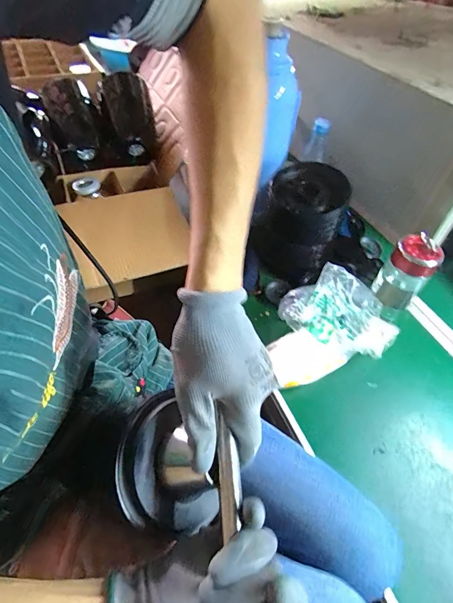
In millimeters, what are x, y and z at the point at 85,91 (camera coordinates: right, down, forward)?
(-334, -498, 804)

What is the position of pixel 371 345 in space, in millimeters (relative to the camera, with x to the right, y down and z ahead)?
(236, 72, 551)

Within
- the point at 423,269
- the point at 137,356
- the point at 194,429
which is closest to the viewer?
the point at 194,429

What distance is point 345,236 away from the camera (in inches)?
31.04

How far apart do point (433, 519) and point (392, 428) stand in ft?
0.387

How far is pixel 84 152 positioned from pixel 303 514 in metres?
0.831

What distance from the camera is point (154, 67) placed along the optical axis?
2.993 ft

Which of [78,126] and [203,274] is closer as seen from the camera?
[203,274]

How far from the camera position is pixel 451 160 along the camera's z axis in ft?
2.360

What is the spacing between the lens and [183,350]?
26.8 centimetres

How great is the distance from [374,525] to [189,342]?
26.5cm

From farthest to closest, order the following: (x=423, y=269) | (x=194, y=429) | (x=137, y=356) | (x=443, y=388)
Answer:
(x=443, y=388) → (x=423, y=269) → (x=137, y=356) → (x=194, y=429)

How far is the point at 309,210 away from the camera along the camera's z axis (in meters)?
0.610

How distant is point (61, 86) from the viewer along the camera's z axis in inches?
30.96

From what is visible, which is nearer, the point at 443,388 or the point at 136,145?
the point at 443,388

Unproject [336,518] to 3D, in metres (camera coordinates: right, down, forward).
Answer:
(0.109, 0.216, 0.338)

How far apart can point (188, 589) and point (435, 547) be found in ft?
1.162

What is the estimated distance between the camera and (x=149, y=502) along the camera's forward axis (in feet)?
0.922

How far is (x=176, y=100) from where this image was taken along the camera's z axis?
0.911 m

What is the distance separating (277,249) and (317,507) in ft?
1.509

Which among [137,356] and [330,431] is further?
[330,431]

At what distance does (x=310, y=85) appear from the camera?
790mm

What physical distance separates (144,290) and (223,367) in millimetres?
614
